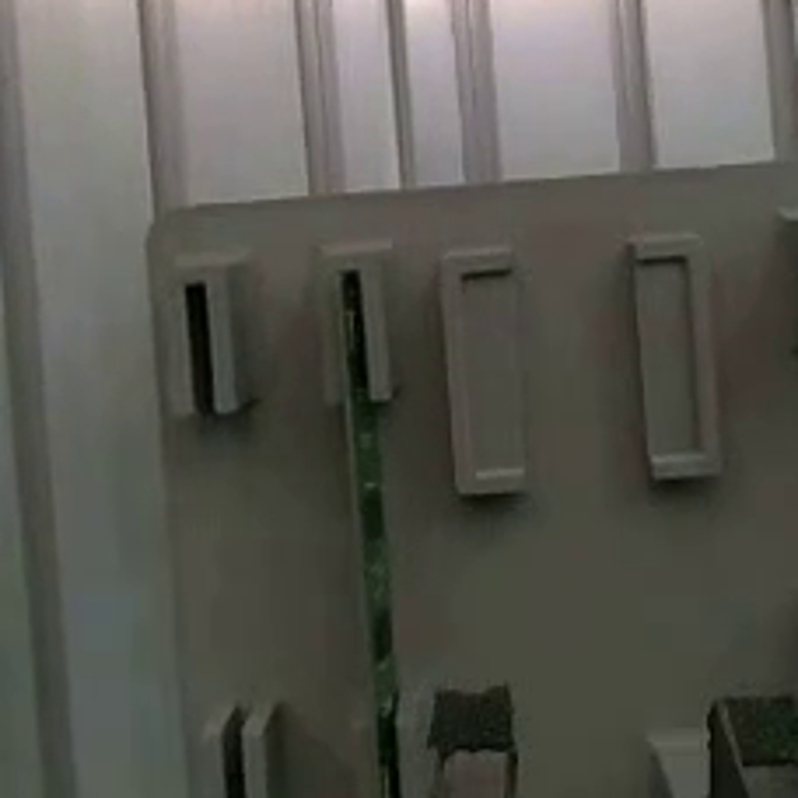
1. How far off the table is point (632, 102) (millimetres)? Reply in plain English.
Its height is 0 mm.
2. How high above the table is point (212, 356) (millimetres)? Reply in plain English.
Its height is 21 mm.
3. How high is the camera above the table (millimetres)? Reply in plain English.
It's 355 mm up.
